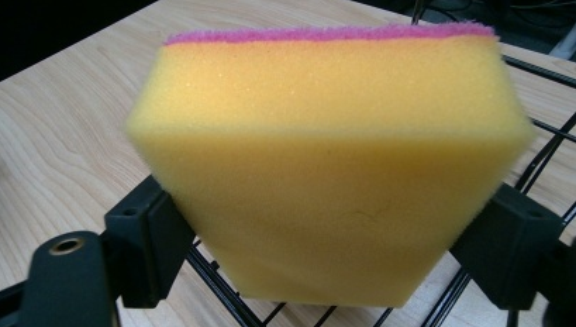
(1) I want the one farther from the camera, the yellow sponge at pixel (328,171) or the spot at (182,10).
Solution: spot at (182,10)
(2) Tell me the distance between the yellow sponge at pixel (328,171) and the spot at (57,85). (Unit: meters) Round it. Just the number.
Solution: 0.38
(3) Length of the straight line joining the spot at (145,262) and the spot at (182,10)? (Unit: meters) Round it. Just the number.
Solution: 0.41
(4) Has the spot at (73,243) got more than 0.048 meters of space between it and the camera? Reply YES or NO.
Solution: YES
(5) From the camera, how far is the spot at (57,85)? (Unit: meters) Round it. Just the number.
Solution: 0.32
